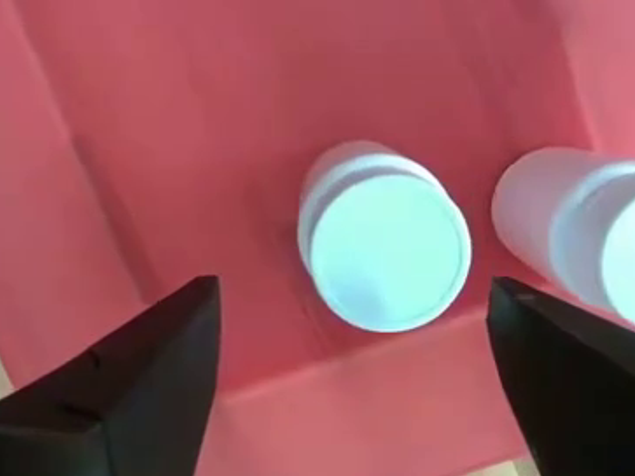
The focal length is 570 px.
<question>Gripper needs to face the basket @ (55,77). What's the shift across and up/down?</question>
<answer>left: 0.097 m; up: 0.027 m</answer>
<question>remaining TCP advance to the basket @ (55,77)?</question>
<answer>about 0.098 m</answer>
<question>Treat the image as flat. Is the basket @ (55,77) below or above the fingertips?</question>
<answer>above</answer>
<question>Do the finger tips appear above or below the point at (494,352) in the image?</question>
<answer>above</answer>
